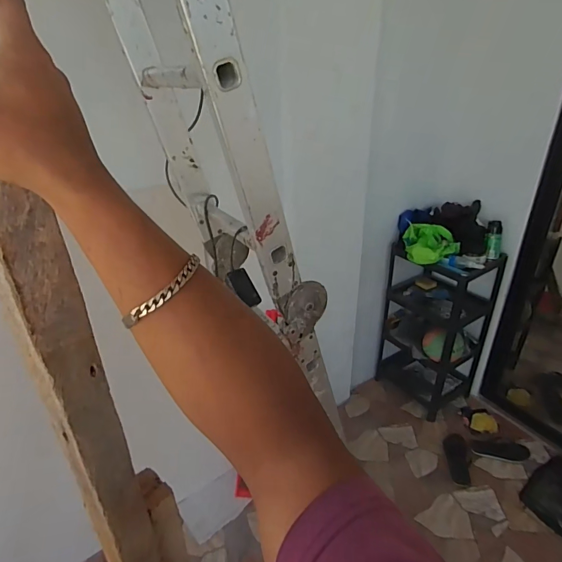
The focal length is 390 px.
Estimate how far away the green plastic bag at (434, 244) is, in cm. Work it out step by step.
Endpoints: (403, 244), (459, 244)
Physical size ≈ 24.5 cm
Size in pixels = 459 − 403 = 56 px
Depth = focal length × physical size ÷ size in pixels = 390 × 24.5 ÷ 56 = 170.6 cm
